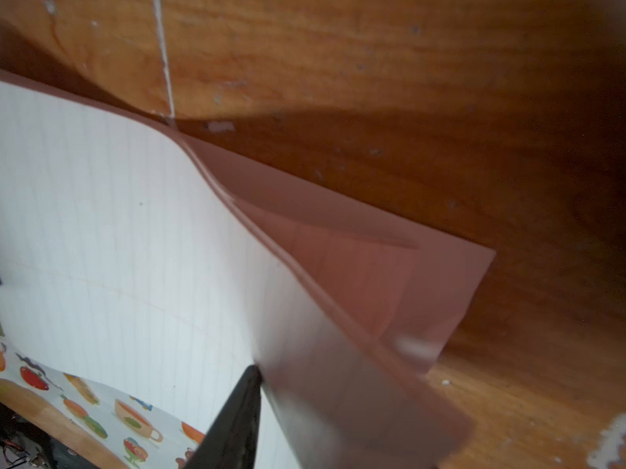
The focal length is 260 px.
**camera to the point at (346, 123) distance pls
Reply in plain English.**
Approximately 7.5 cm.

**How far does the point at (423, 280) sit from the point at (346, 123)? Reply in plain English.**
About 5.0 cm apart.

**Which is farther from the spot the photo was taken from, the point at (103, 296) or the point at (443, 109)? Reply in plain English.**
Farther: the point at (103, 296)

**How far is the point at (440, 58) from where the picture was taken? Reply in plain English.**
6.3 cm.

**Let me know whether the point at (608, 374) is farther from the camera than 6.1 cm.**
Yes.

**Depth of the point at (51, 86) from the viewer? Reply in plain English.**
It's 9.7 cm away.

**Tell me if the point at (423, 280) is nearer to the camera than 20 cm.**
Yes.

